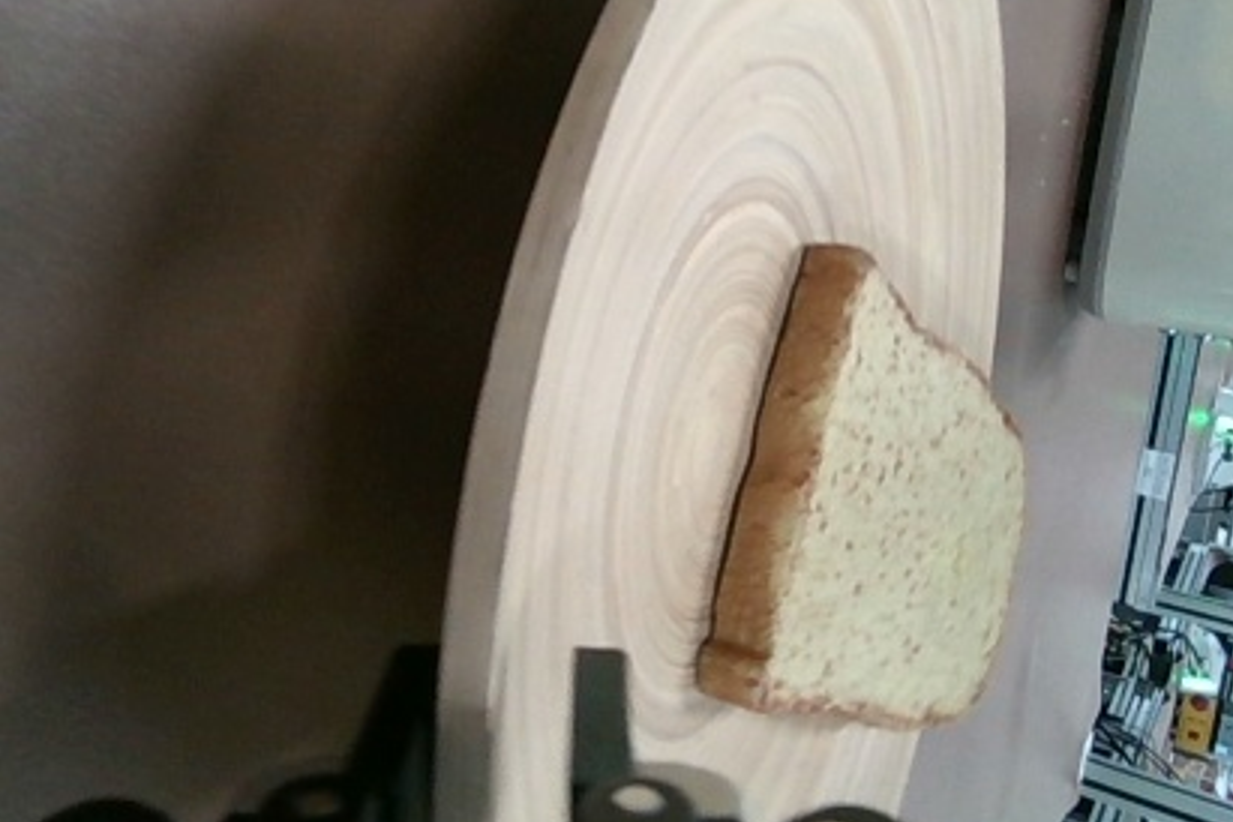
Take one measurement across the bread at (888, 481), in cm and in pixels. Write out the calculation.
Actual size: about 10.3 cm
Opposite edges: (835, 712), (924, 330)
Size in the image = sqrt((924 - 835)^2 + (712 - 330)^2) = 392 px
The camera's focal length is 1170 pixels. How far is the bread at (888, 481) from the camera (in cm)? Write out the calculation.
Distance = focal length * actual size / size in the image = 1170 * 10.3 / 392 = 30.7 cm
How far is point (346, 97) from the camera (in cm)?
18.2
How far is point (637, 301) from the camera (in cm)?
22.6
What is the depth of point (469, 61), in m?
0.20
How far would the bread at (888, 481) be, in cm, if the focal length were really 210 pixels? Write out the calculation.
Distance = focal length * actual size / size in the image = 210 * 10.3 / 392 = 5.5 cm
